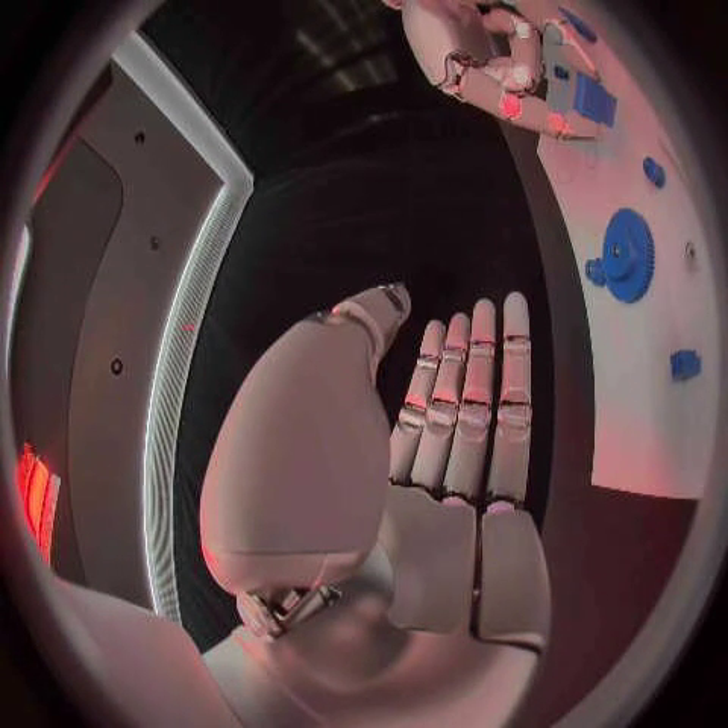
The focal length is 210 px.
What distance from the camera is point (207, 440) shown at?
691mm

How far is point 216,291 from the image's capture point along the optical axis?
95.8cm

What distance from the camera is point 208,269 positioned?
0.987 m

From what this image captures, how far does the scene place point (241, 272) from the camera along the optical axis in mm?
885

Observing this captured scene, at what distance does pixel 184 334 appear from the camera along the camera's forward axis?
2.878 feet

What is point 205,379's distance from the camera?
0.783m

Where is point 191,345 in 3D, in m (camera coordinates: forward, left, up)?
(0.909, 0.989, 0.082)

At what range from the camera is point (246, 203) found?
1166mm

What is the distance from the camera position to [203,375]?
0.798 meters

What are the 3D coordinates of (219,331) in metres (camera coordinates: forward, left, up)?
(0.827, 0.705, 0.121)

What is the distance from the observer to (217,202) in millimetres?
1013

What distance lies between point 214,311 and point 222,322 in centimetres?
14.1

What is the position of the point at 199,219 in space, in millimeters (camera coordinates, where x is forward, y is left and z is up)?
(935, 1078, 740)
